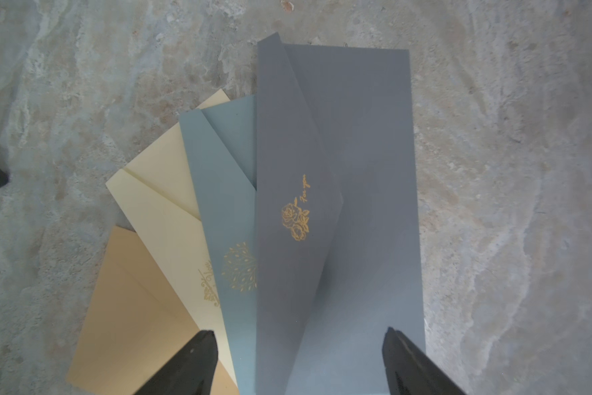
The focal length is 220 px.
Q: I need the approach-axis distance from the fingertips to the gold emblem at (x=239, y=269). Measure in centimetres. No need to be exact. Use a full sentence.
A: Along where the gripper points, the separation between its tips and the gold emblem at (x=239, y=269) is 6 cm.
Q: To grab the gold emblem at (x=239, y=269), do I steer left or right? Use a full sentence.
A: To grasp the gold emblem at (x=239, y=269), the jaws have to slide left.
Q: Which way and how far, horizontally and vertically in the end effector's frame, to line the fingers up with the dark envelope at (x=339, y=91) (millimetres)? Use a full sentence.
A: In the end effector's frame, pointing the fingers straight at the dark envelope at (x=339, y=91) calls for a shift of 27 mm right and 87 mm up.
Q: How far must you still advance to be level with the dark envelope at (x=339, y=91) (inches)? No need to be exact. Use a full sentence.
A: The along-axis distance from the fingertips to the dark envelope at (x=339, y=91) works out to 4 in.
